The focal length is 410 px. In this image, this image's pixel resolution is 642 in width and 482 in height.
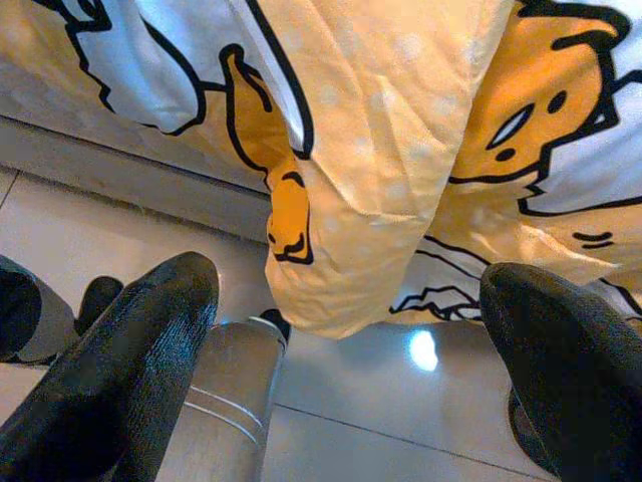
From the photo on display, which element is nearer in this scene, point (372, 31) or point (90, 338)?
point (90, 338)

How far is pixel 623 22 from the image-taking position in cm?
18.9

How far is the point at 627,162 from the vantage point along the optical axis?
0.759 ft

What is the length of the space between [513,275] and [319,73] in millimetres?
140

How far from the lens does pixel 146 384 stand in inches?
2.56

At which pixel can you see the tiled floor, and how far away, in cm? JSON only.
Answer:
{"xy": [89, 251], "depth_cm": 68.5}

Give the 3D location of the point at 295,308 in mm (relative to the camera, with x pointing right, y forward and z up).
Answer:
(-22, 328, -55)

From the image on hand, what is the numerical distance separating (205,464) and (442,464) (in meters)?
0.64

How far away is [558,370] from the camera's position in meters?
0.07

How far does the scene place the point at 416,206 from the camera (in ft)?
0.71

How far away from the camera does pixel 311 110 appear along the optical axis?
20.4cm

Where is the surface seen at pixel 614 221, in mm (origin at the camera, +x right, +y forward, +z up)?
(194, 271, 13)

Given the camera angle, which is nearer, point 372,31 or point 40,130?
point 372,31

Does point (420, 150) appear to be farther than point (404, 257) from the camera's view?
No

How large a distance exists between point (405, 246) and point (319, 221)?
0.182 feet

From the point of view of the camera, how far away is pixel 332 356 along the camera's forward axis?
688 mm

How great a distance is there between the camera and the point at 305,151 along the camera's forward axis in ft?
0.72

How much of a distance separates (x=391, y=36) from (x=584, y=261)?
0.797 ft
